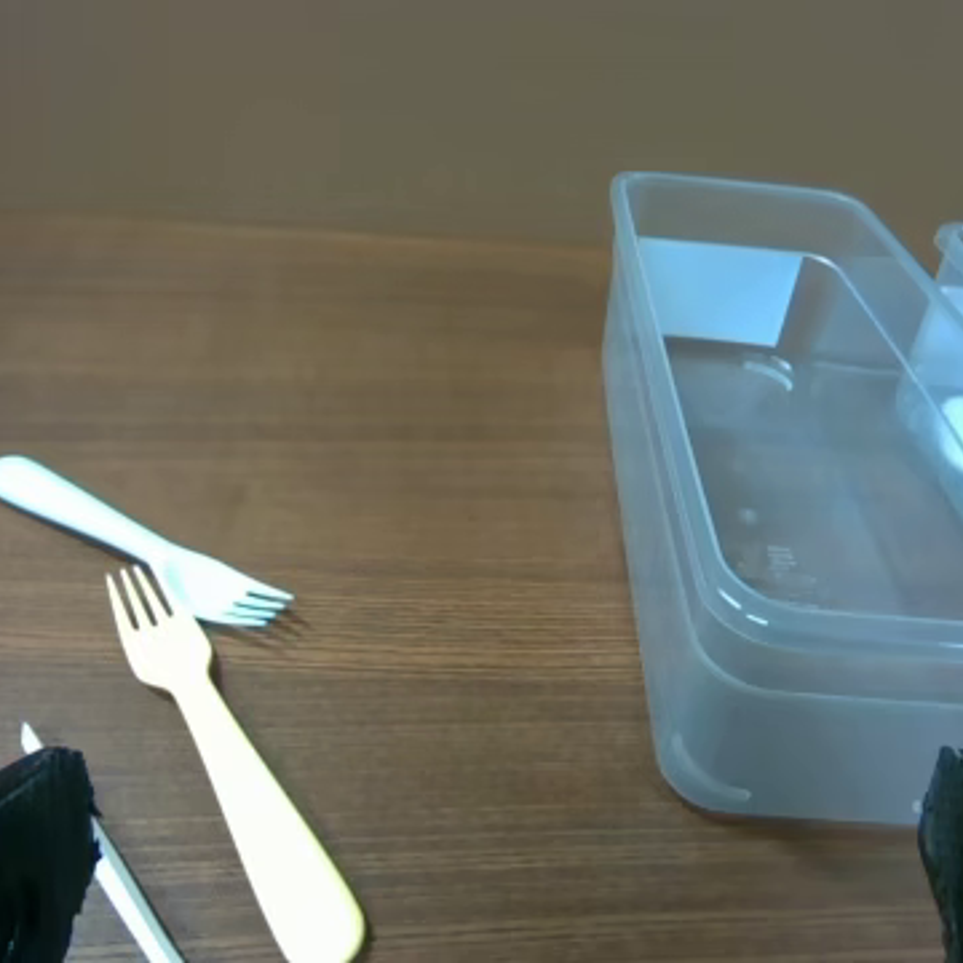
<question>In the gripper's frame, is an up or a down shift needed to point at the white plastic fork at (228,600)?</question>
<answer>Down</answer>
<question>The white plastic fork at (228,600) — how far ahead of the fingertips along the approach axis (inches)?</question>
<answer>About 8 in</answer>
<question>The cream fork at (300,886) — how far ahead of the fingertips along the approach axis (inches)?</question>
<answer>About 4 in</answer>
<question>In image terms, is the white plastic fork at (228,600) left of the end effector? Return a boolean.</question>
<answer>True</answer>
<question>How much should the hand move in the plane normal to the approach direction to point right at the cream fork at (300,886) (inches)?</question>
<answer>Left: 2 in; down: 5 in</answer>
